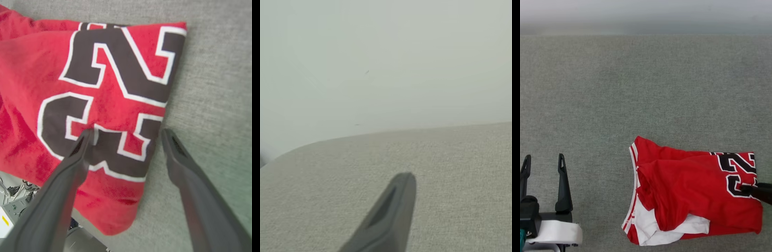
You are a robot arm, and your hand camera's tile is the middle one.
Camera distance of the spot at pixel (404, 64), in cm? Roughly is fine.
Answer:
65 centimetres
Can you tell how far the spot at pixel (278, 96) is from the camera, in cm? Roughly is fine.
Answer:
80 centimetres
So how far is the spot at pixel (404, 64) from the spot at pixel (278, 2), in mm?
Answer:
248 millimetres
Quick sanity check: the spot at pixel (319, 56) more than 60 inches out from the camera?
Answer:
no
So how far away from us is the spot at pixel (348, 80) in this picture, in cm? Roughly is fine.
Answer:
72 centimetres
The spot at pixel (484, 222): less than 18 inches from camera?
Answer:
yes
